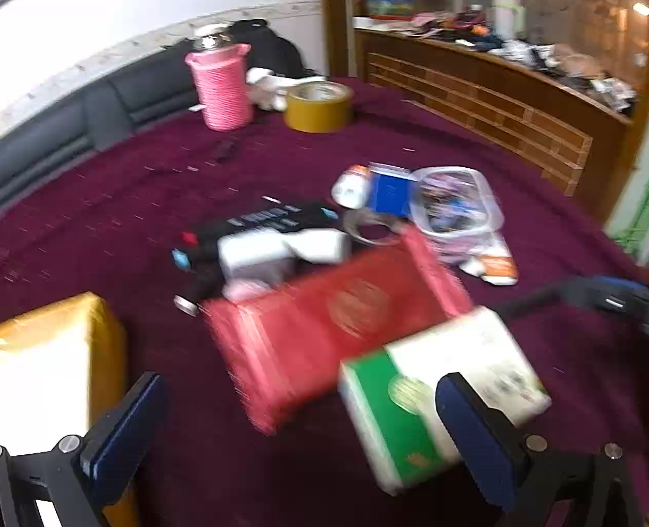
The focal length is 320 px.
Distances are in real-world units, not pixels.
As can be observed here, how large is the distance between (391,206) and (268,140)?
0.262 m

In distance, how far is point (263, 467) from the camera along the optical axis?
0.158 m

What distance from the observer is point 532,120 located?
72.3cm

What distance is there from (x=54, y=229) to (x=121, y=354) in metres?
0.293

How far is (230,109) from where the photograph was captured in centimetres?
45.1

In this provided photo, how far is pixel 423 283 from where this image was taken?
0.219 metres

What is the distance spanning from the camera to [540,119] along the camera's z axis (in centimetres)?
69.8

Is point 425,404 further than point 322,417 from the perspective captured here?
No

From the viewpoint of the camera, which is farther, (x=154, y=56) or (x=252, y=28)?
(x=252, y=28)

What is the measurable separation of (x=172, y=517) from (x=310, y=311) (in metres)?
0.161

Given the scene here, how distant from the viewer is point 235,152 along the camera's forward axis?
0.422 m

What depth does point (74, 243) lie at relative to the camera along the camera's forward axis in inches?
12.15

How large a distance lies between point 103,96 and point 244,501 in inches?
58.09

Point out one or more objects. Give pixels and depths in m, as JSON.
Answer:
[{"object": "maroon tablecloth", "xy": [252, 502], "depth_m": 0.142}, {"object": "green-and-white box", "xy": [456, 355], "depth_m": 0.163}]

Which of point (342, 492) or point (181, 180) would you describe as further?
point (181, 180)

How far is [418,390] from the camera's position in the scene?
15.2 centimetres

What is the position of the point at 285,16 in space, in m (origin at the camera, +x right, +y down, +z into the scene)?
(-0.185, -1.372, 1.351)

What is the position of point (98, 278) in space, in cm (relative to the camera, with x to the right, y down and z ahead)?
(-23.2, 1.2, 26.7)
